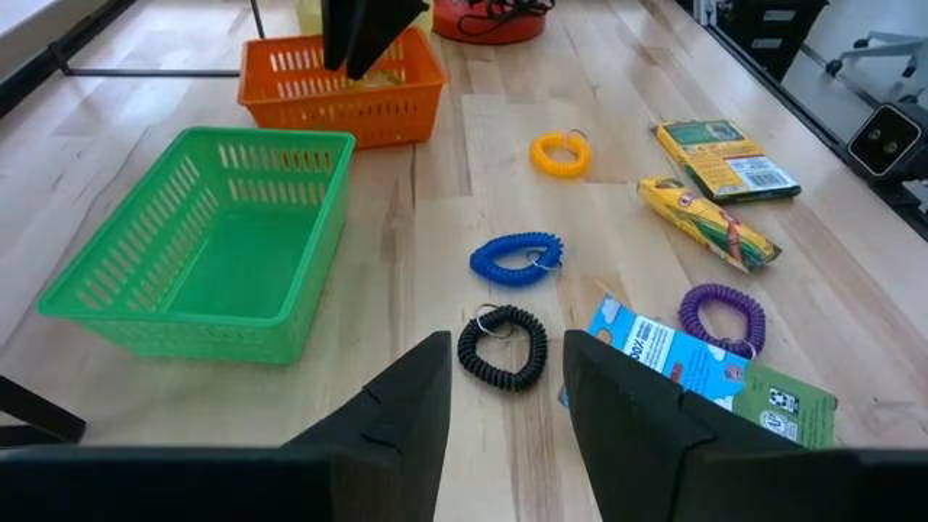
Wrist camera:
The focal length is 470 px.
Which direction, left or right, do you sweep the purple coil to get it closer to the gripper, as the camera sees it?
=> left
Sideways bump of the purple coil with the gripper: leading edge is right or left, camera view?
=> right
